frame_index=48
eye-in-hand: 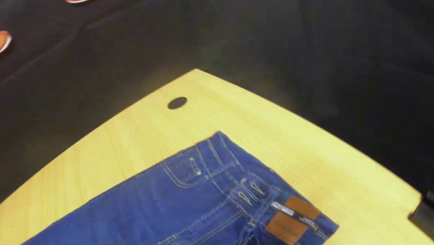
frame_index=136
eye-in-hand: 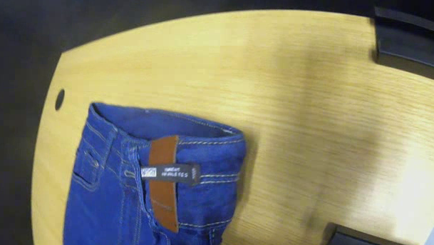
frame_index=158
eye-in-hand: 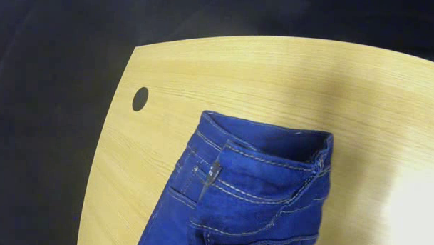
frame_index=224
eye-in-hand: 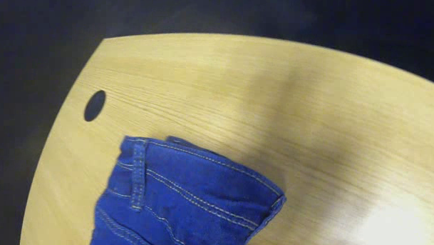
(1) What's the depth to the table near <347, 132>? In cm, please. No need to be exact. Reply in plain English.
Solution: The distance from the camera to the table near <347, 132> is 14cm.
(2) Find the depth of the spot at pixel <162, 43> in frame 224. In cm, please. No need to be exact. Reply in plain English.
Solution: The distance from the camera to the spot at pixel <162, 43> in frame 224 is 29cm.
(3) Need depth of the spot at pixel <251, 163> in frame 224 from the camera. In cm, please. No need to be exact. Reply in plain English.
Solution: From where the picture was taken, the spot at pixel <251, 163> in frame 224 is about 16cm away.
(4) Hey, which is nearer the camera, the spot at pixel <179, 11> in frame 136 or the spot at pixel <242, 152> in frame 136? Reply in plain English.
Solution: Weighing the spot at pixel <179, 11> in frame 136 against the spot at pixel <242, 152> in frame 136 for camera distance, the nearer is the spot at pixel <242, 152> in frame 136.
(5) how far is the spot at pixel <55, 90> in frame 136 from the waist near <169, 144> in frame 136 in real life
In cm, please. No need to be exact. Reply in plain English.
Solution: Between the waist near <169, 144> in frame 136 and the spot at pixel <55, 90> in frame 136, the distance is 46cm.
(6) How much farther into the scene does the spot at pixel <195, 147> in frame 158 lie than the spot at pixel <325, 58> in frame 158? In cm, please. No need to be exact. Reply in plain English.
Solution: The depth of the spot at pixel <195, 147> in frame 158 exceeds that of the spot at pixel <325, 58> in frame 158 by 6cm.
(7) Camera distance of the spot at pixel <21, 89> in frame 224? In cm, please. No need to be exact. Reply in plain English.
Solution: From the lens, the spot at pixel <21, 89> in frame 224 is about 26cm away.
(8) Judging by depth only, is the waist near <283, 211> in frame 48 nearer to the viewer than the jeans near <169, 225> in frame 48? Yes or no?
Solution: Yes
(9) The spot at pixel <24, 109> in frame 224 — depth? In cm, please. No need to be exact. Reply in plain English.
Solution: From the look of it, the spot at pixel <24, 109> in frame 224 is 27cm from the camera.
